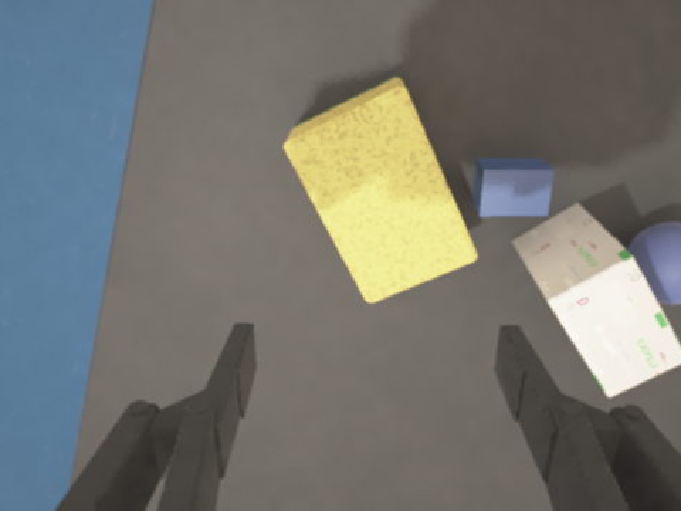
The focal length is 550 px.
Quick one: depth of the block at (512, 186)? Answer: That's 27.4 centimetres.
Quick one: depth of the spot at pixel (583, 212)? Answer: That's 28.8 centimetres.
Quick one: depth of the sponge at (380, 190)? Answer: That's 26.1 centimetres.
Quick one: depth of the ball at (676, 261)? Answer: That's 27.0 centimetres.
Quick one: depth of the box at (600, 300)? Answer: That's 24.7 centimetres.
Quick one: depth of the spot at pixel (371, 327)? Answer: That's 33.8 centimetres.
